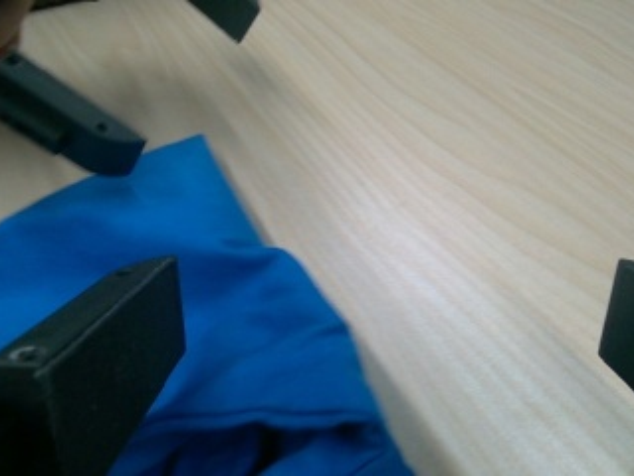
How far into the scene is the surface at (369,354), counting from the camera? Round it. Use a full sentence. -> Relative to the camera, the surface at (369,354) sits at a depth of 15 centimetres.
Let me know the depth of the surface at (395,324). Round it. Use a full sentence. -> The distance between the lens and the surface at (395,324) is 15 centimetres.
Order the surface at (56,254) and the surface at (472,225) by distance to the camera: which is closest? Use a full sentence. -> Weighing the surface at (56,254) against the surface at (472,225) for camera distance, the nearer is the surface at (56,254).
Judge whether the surface at (355,131) lies more than 50 centimetres away from the camera. -> no
Need depth of the surface at (613,453) from the camera. Round it. Use a full sentence. -> The distance from the camera to the surface at (613,453) is 12 centimetres.
How far apart, point to point, are the surface at (369,354) and the surface at (613,453)? Round it. Use a full sentence. -> The vector from the surface at (369,354) to the surface at (613,453) has a length of 8 centimetres.
